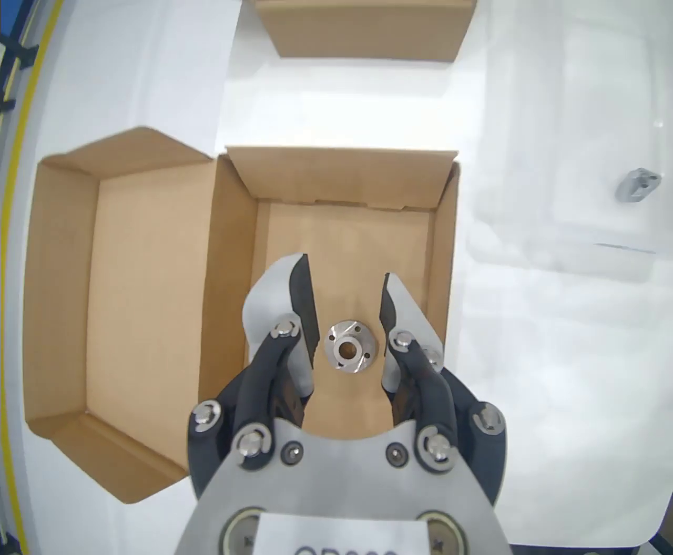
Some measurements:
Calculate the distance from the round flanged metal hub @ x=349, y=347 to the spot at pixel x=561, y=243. 0.242 meters
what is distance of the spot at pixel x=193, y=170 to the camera 0.234 meters
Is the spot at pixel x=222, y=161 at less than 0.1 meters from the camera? no
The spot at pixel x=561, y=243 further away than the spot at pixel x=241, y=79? no
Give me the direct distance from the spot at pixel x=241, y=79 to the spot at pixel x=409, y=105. 0.200 meters
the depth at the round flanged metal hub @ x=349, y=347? 0.270 meters
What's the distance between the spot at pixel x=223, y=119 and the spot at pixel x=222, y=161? 0.107 meters
